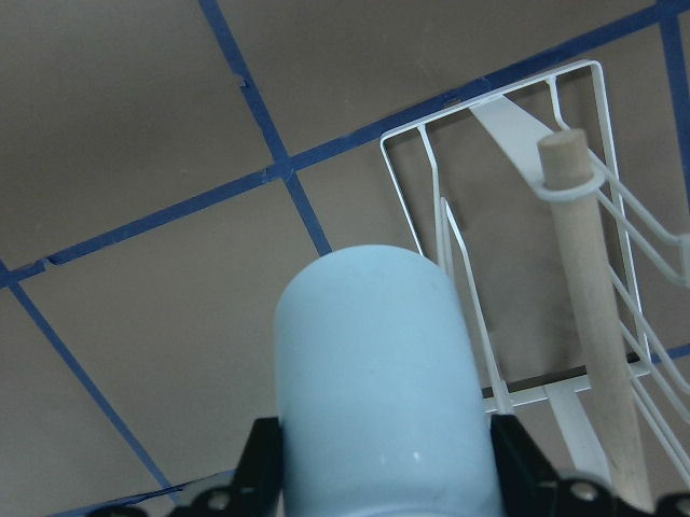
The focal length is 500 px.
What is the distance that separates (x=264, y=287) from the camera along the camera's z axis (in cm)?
37.2

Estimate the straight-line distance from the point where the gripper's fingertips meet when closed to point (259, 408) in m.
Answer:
0.284

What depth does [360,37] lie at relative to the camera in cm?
29.6

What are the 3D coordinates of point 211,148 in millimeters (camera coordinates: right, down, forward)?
(-89, -73, 331)

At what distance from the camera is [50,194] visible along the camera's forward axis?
35.4 cm

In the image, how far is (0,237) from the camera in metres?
0.372

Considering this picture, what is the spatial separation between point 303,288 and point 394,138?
189mm

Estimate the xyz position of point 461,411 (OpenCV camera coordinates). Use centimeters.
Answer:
(3.0, 4.0, 13.0)

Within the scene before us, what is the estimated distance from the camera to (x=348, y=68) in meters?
0.304

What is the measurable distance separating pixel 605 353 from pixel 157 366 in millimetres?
346

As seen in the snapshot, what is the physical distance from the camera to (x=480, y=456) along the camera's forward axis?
0.125m

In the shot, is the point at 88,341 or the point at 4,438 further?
the point at 4,438

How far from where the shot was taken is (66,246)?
371 millimetres

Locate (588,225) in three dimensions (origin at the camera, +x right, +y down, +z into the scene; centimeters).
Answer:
(7.3, -1.0, 15.1)

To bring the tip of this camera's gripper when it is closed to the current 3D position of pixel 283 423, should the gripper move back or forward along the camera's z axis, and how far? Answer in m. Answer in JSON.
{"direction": "back", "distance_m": 0.019}

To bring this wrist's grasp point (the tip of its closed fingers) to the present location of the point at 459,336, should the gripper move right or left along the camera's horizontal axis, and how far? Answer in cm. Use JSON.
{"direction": "right", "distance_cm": 2.2}

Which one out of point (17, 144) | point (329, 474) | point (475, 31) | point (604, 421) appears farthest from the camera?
point (17, 144)

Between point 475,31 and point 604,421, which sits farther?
point 475,31

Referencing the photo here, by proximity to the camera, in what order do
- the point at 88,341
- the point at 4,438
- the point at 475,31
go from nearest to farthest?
1. the point at 475,31
2. the point at 88,341
3. the point at 4,438

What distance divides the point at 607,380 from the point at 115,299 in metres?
0.342

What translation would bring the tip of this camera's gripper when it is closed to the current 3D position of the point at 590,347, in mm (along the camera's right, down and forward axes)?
(74, -26, 16)

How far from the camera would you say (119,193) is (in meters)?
0.350

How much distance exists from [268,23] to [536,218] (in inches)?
8.20

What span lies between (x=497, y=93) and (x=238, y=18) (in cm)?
15.9

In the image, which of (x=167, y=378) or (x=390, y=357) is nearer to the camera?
(x=390, y=357)

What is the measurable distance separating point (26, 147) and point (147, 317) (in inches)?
5.77

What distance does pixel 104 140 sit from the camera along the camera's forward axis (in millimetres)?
334
